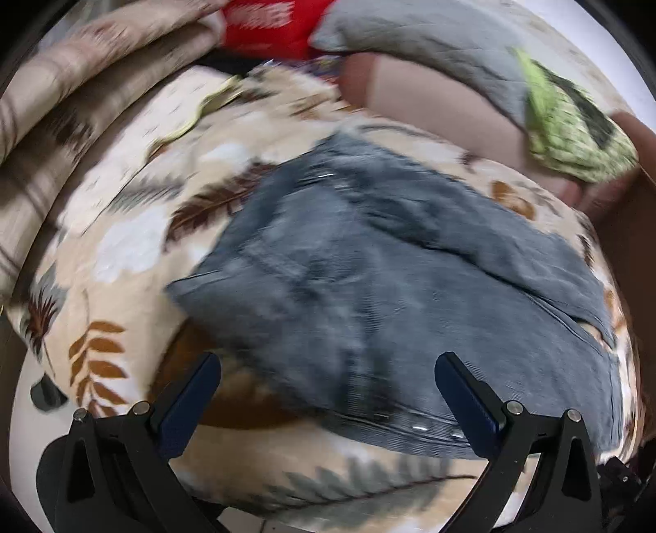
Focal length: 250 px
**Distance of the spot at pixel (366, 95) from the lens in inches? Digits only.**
19.5

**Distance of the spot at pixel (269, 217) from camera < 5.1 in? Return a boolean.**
false

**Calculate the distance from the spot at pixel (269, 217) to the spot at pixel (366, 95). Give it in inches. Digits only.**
20.0

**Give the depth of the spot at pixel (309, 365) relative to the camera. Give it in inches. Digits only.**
5.9

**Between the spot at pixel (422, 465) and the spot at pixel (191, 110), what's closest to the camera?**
spot at pixel (422, 465)

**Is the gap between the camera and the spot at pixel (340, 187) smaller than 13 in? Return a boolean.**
true

